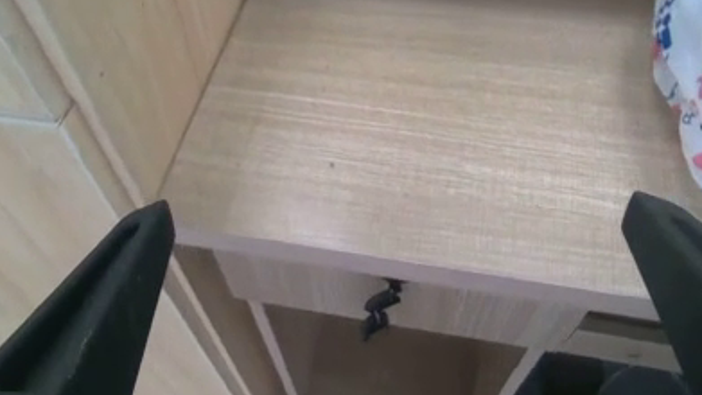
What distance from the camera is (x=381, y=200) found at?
0.39m

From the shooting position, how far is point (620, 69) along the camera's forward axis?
1.498 ft

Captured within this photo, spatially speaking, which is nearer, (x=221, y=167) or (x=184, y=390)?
(x=221, y=167)

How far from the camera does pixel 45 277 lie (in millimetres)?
459

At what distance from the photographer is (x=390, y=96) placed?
443mm

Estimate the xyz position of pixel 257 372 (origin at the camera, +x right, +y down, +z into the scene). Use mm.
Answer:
(-117, 219, 716)

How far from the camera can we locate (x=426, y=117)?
43.0 centimetres

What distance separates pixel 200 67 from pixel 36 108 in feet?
0.53

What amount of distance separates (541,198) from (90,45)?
0.28 m

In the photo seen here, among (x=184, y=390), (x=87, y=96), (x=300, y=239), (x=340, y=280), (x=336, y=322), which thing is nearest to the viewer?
(x=87, y=96)

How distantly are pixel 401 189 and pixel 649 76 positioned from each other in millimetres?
218

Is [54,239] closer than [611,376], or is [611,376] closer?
[54,239]

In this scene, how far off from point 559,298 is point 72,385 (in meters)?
0.34

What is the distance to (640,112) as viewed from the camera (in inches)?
17.01

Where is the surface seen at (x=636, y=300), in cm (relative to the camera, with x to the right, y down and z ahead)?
(17.4, 6.3, 35.6)

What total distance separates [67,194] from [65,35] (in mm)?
111

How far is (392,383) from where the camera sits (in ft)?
2.88

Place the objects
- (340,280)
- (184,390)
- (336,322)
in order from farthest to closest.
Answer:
(336,322) > (184,390) > (340,280)

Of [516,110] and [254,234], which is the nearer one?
[254,234]

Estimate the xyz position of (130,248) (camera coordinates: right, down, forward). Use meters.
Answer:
(-0.041, 0.010, 0.109)

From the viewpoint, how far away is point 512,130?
42.3 cm

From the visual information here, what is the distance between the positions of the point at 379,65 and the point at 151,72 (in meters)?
0.17

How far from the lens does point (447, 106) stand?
436 mm
